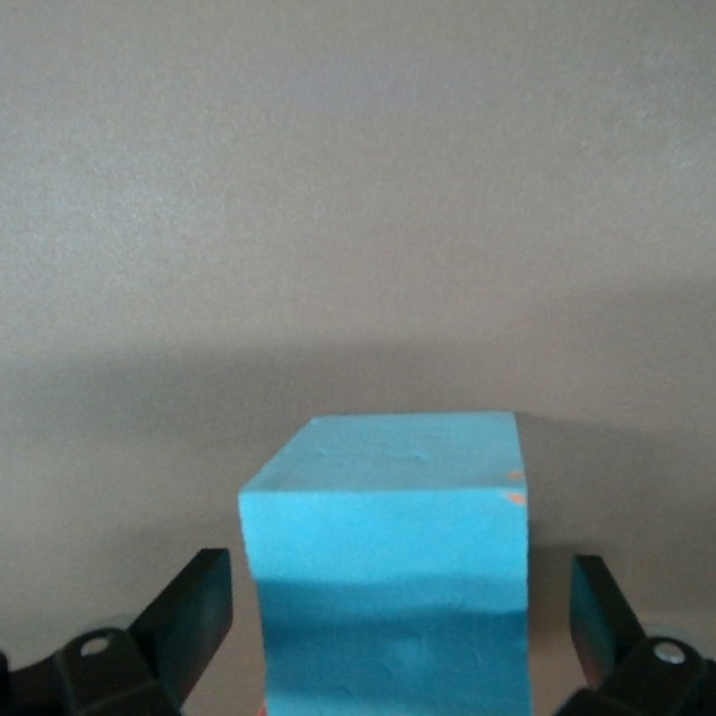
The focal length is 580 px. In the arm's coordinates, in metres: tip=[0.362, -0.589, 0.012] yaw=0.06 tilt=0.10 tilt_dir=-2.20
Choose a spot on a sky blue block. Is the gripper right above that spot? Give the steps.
Sky blue block: pixel (390, 582)
Where the gripper would land: (402, 583)
Error right in the picture ~ 0.002 m
Error up in the picture ~ 0.022 m
Picture right, in the arm's axes = (cos(yaw), sin(yaw)) = (cos(0.06), sin(0.06)) = (0.998, 0.060)
Picture up, in the arm's axes = (-sin(yaw), cos(yaw)) = (-0.060, 0.998)
Move = error right * picture right + error up * picture up = 0.002 * (0.998, 0.060) + 0.022 * (-0.060, 0.998) = (0.001, 0.022) m
Goal = tip + move = (0.362, -0.589) + (0.001, 0.022) = (0.363, -0.567) m
Length of the move = sqrt(0.001**2 + 0.022**2) = 0.022 m
Lined up (within 0.02 m)? 0.022 >= 0.02, so no
